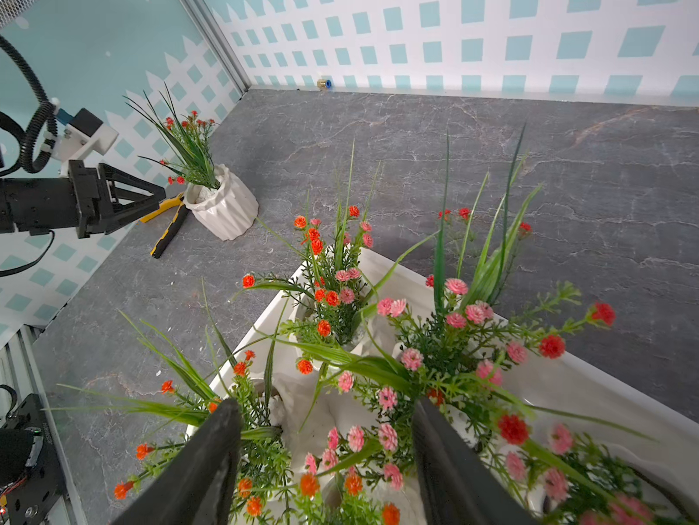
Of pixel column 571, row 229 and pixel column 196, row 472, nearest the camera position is pixel column 196, row 472.
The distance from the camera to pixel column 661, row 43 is 33.9 centimeters.
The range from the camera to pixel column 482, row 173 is 37.5 centimeters.
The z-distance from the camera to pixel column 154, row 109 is 62.5 centimeters.
